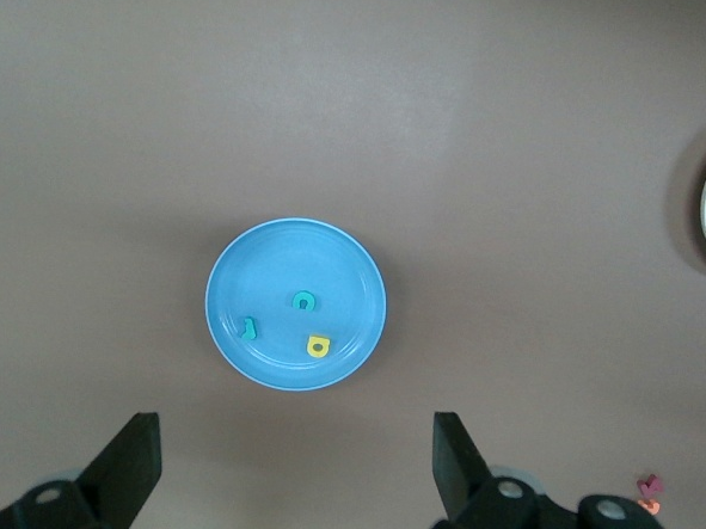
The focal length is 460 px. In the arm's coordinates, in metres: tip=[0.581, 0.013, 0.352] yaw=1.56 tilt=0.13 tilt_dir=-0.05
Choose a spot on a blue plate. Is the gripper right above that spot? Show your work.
Blue plate: pixel (295, 302)
Where the gripper would land: (319, 234)
Gap right in the picture ≈ -0.028 m
Gap up in the picture ≈ -0.077 m
Picture right, in the arm's axes = (cos(yaw), sin(yaw)) = (cos(1.56), sin(1.56)) = (0.011, 1.000)
Picture up, in the arm's axes = (-sin(yaw), cos(yaw)) = (-1.000, 0.011)
Move = gap right × picture right + gap up × picture up = -0.028 × (0.011, 1.000) + (-0.077) × (-1.000, 0.011) = (0.077, -0.029) m
New position = tip + move = (0.581, 0.013) + (0.077, -0.029) = (0.658, -0.016) m
Distance to move = √(0.077² + (-0.029)²) = 0.082 m
Lined up (within 0.02 m)? 0.082 ≥ 0.02, so no
